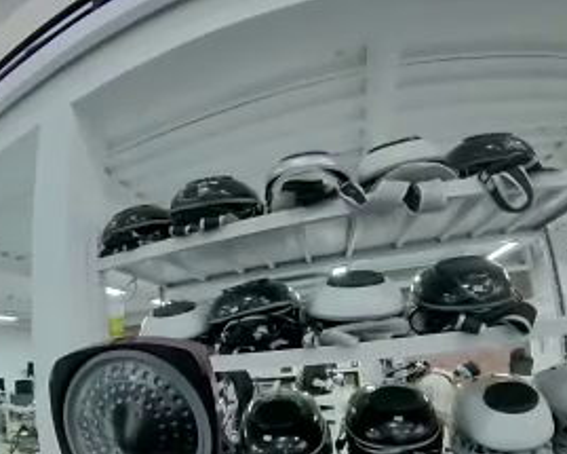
1. Is the point at x=237, y=106 further away from the camera than the point at x=207, y=155? Reply YES or NO.
NO.
2. Verify: the point at x=199, y=115 has smaller depth from the camera than the point at x=68, y=332. Reply YES or NO.
NO.
3. How far into the scene is the point at x=163, y=72, counting from the camera?
Approx. 4.5 ft.
4. which one is more distant the point at x=310, y=355 or the point at x=85, y=429
The point at x=310, y=355.
5. Please give distance of the point at x=163, y=72 from the point at x=85, y=429.
Approx. 4.7 ft.
6. How far from the point at x=310, y=355 is the point at x=237, y=106?
Approx. 5.4 ft.
